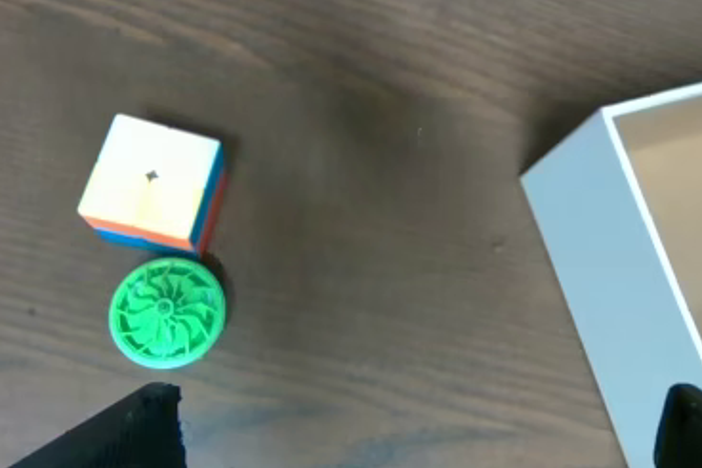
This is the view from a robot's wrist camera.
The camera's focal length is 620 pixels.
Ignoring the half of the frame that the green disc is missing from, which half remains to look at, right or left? left
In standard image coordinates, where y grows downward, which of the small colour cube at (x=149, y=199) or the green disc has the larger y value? the green disc
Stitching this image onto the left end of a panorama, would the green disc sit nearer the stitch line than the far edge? no
